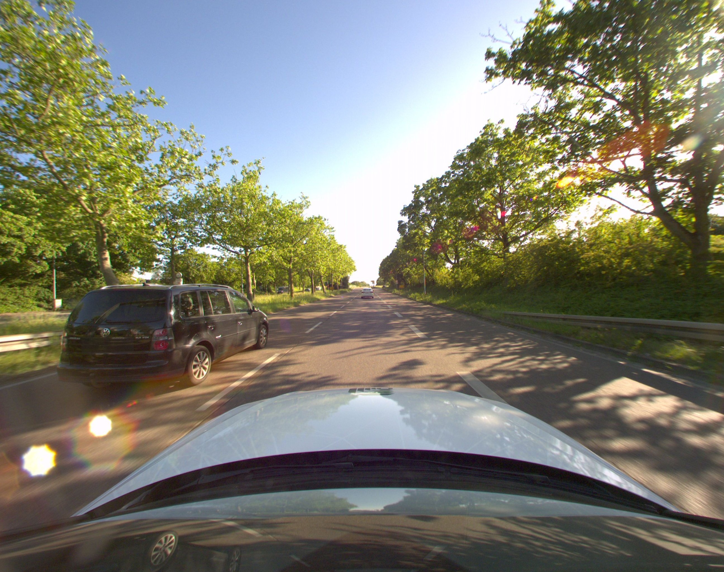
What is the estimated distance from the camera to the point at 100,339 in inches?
120

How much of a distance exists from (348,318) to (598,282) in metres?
10.9

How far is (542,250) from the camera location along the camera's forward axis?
1376 cm

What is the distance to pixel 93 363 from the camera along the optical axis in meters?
3.06

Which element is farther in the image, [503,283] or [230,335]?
[503,283]

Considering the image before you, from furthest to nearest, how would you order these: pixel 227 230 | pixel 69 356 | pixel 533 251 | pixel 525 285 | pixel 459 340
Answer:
pixel 227 230 → pixel 525 285 → pixel 533 251 → pixel 459 340 → pixel 69 356

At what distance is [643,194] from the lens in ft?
27.8

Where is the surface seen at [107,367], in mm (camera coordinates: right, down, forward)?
(-3024, 957, 3160)

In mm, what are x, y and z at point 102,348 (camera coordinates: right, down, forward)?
(-3014, 722, 3084)

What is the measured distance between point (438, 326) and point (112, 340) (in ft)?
32.1

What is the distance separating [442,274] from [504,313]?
2430cm

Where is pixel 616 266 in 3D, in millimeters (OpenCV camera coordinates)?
(9061, -651, 9849)

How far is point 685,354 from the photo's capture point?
5.03 metres

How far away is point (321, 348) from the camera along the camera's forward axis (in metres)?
7.14

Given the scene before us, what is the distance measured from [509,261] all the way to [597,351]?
10858 mm

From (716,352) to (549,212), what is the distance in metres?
16.3

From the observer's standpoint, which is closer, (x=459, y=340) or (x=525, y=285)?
(x=459, y=340)

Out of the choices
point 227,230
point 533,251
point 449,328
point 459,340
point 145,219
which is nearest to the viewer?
point 459,340

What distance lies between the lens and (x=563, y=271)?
40.8 ft

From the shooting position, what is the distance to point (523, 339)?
794cm

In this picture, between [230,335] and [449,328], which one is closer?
[230,335]

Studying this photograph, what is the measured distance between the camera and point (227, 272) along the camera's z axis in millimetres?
63058

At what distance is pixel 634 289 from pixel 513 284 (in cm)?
785
